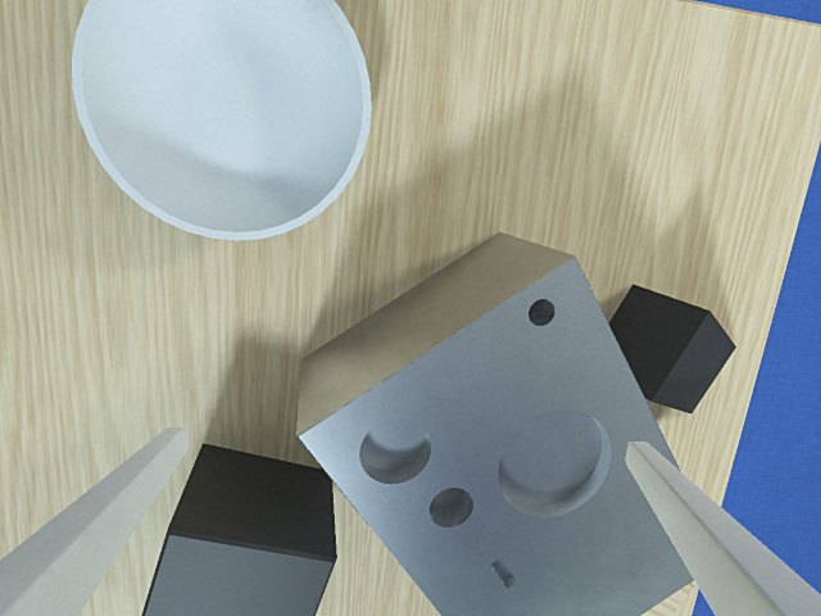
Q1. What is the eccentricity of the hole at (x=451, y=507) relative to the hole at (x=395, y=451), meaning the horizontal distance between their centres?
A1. 1.2in

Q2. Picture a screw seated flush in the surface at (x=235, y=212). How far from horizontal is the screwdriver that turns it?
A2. 39 deg

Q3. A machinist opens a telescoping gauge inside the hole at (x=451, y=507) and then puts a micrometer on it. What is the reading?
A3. 0.6in

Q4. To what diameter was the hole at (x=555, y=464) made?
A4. 1.7in

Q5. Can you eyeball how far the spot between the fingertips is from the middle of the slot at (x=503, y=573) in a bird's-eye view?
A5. 4.1in

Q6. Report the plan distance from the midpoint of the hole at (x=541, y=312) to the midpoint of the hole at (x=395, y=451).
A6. 2.6in

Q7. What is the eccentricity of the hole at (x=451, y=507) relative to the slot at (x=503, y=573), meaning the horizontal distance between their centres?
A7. 1.5in

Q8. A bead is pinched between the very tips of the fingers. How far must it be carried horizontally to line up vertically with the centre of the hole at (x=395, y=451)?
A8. 1.4in

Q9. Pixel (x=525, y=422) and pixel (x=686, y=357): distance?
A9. 3.4in

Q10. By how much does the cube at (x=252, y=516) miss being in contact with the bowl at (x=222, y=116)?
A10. 3.8in

